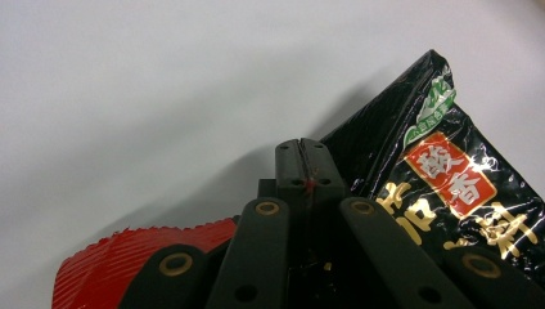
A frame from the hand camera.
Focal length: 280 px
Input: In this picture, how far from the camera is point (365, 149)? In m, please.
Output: It's about 0.089 m away.
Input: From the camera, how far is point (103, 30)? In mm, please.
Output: 126 mm from the camera.
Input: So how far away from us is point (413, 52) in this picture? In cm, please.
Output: The depth is 15.1 cm.
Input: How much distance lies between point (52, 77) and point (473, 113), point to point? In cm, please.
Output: Estimated: 19.9 cm.
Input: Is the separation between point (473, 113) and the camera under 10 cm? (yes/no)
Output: no
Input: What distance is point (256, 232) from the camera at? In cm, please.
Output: The depth is 6.0 cm.
